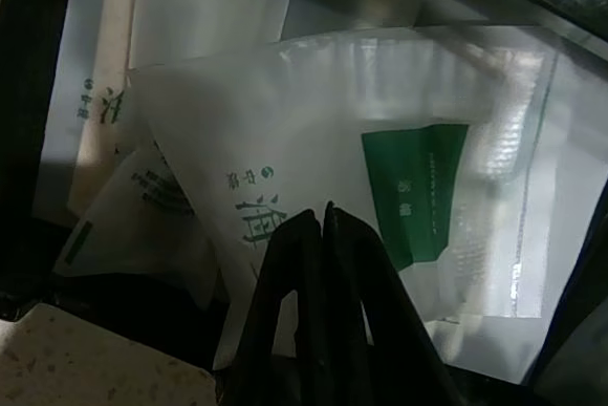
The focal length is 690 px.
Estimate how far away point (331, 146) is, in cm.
13.6
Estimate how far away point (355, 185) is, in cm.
14.0
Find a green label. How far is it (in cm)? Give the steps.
Location: (411, 191)
Edge pixels: (414, 128), (430, 262)
Apparent span = √((430 − 414)² + (262 − 128)²) = 135 px
True span ≈ 3.1 cm
Depth = focal length × true span ÷ apparent span = 690 × 3.1 ÷ 135 = 15.8 cm
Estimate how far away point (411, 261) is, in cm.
15.2
